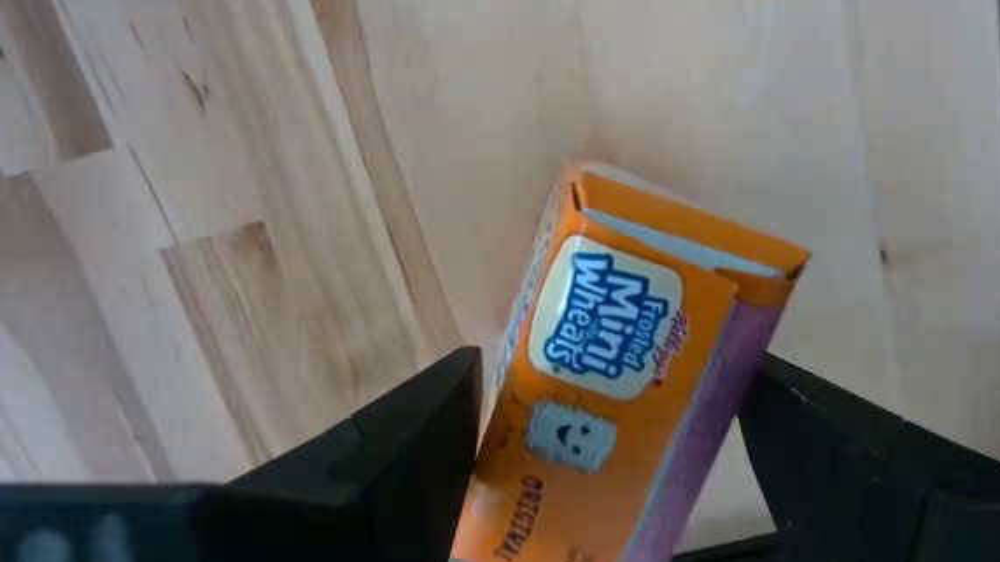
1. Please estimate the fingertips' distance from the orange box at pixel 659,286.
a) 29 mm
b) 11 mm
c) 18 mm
a) 29 mm
